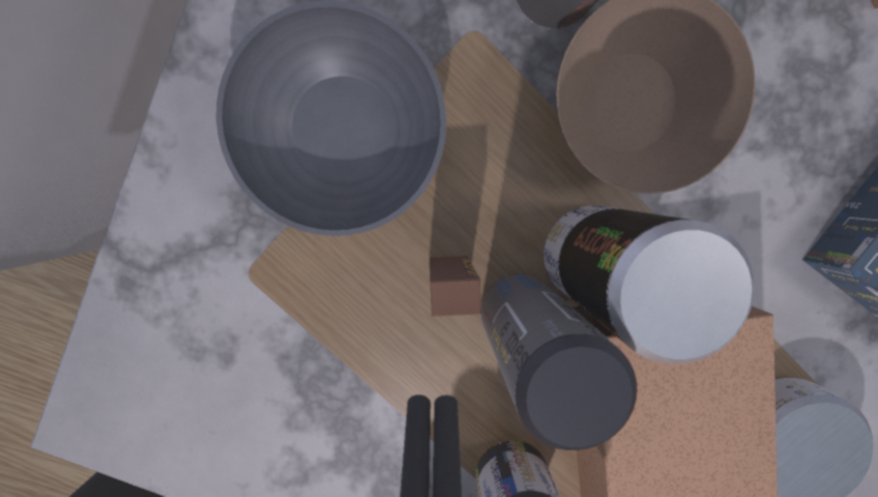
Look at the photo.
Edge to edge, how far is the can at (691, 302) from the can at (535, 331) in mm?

About 4mm

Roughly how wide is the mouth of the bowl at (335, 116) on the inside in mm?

About 124mm

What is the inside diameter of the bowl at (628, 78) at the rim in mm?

About 112mm

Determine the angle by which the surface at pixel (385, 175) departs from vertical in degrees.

About 56 deg

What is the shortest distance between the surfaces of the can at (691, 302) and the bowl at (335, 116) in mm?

About 88mm

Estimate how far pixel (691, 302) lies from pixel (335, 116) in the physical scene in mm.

About 230mm

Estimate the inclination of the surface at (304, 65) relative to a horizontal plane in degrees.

About 37 deg

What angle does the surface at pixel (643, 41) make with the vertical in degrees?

About 43 deg

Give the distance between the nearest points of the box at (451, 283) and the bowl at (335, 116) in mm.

About 36mm

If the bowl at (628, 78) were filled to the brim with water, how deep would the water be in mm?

About 37mm

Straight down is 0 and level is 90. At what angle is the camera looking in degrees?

About 9 deg

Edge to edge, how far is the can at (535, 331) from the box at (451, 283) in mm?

About 13mm

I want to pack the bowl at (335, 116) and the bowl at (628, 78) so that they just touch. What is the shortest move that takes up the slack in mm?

About 63mm

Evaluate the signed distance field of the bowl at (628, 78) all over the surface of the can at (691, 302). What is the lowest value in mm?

About 11mm

